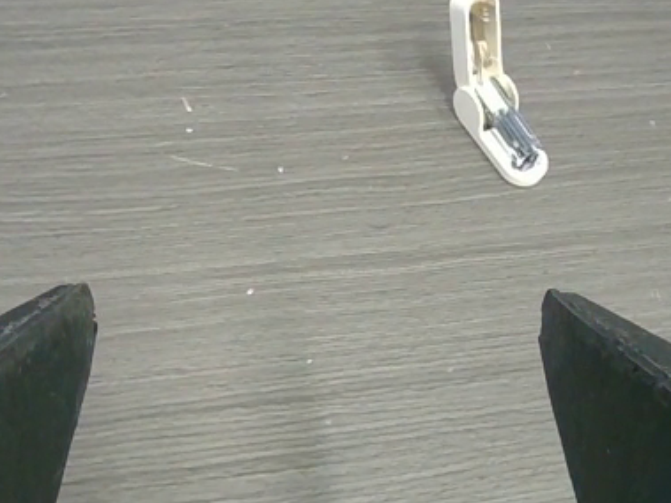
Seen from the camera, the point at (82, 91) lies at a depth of 42.1 centimeters.
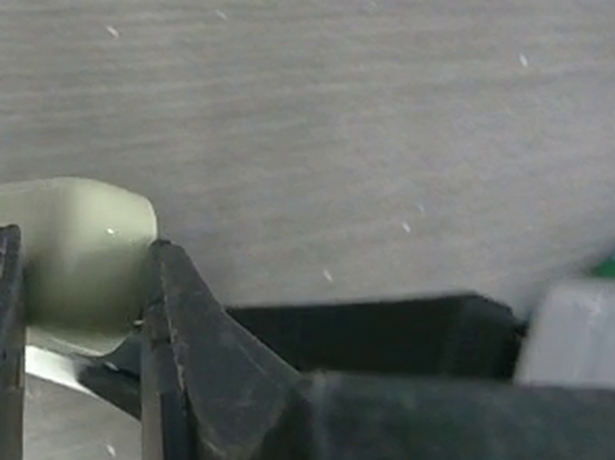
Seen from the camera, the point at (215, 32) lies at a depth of 30.5 centimeters.
